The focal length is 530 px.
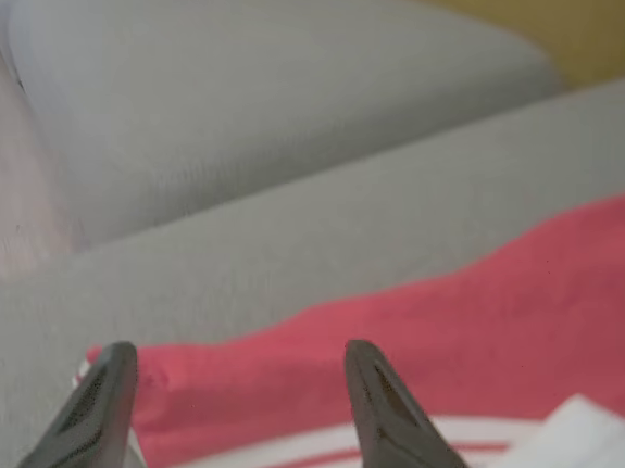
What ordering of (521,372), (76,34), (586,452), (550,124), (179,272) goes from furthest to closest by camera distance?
1. (76,34)
2. (550,124)
3. (179,272)
4. (521,372)
5. (586,452)

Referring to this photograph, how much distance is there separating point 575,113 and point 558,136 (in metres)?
0.053

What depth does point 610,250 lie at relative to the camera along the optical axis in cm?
24.8

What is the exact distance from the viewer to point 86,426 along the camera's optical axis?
7.2cm

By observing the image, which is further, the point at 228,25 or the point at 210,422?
the point at 228,25

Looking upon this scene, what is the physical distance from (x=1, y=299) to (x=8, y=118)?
1.451 metres

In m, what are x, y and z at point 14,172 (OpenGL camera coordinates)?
(-0.711, 0.154, -1.221)

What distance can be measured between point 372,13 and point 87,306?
0.622 m

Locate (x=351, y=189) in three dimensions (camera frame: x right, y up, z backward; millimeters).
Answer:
(24, 28, -361)

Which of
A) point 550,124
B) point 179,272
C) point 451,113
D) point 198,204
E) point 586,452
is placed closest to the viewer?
point 586,452

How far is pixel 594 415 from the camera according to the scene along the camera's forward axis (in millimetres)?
166

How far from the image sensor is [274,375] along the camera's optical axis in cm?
17.3

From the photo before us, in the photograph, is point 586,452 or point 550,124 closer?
point 586,452

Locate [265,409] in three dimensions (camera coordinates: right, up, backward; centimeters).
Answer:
(-1.5, -5.9, -17.1)

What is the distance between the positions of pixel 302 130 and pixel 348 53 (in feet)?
0.483

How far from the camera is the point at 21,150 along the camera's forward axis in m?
1.320

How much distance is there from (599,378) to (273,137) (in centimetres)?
38.4

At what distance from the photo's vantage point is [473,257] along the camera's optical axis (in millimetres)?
283

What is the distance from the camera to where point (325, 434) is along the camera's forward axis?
17.0cm

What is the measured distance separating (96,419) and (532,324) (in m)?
0.177

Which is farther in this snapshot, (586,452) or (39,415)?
(39,415)

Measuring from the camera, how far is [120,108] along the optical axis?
58.5cm

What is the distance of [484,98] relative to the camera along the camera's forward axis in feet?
2.049
